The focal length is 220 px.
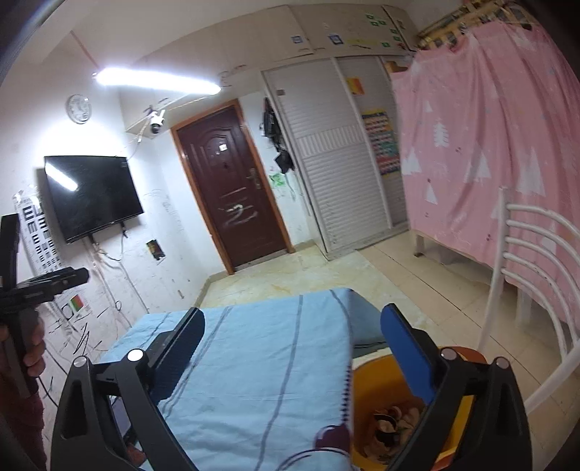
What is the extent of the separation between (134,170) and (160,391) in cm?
230.2

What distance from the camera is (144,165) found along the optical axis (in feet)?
6.151

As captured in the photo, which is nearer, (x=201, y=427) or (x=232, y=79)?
(x=201, y=427)

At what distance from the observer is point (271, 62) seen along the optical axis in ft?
5.036

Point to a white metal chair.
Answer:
(526,283)

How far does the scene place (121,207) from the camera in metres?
1.299

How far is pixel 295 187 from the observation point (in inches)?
91.04

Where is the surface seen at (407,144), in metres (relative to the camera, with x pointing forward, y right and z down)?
(1.352, 0.854, -0.758)

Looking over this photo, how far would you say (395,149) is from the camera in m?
2.002

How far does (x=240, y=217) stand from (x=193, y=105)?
1456 millimetres

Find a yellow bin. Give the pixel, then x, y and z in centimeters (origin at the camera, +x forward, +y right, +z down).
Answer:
[377,395], at (33.9, 16.7, 28.9)

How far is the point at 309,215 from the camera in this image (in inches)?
89.33

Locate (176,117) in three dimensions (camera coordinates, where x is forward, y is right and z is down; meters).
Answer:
(1.937, -1.280, -1.439)

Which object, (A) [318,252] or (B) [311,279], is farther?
(A) [318,252]

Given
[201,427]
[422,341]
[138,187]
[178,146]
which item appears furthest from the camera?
[178,146]

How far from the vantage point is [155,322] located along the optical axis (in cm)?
47.9

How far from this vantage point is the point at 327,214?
82.30 inches

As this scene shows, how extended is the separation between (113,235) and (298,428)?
5.500 feet

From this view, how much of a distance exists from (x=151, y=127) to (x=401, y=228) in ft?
8.885
